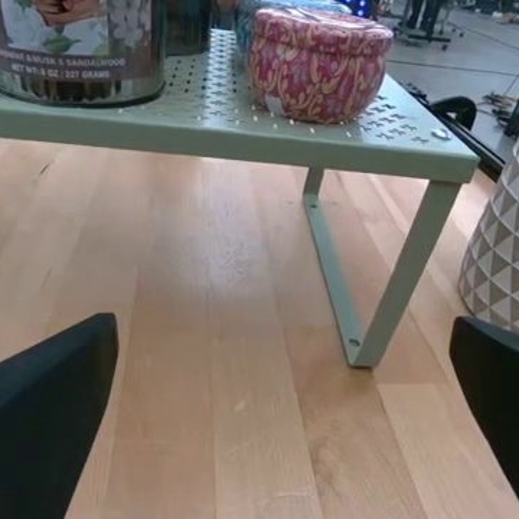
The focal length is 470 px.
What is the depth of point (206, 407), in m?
0.24
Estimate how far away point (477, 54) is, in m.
3.95
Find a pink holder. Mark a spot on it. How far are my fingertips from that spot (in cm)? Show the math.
Where the fingertips would meet: pixel (293, 341), depth ≈ 10.9 cm
Pink holder: pixel (316, 59), depth ≈ 18.6 cm
Forward = object depth - fingertip depth = 18.6 - 10.9 = 7.7 cm
Right of the fingertips ≈ 1.7 cm
Down from the fingertips ≈ -9.9 cm
Distance = √(forward² + right² + down²) = √(7.7² + 1.7² + (-9.9)²) = 12.7 cm
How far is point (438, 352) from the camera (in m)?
0.29
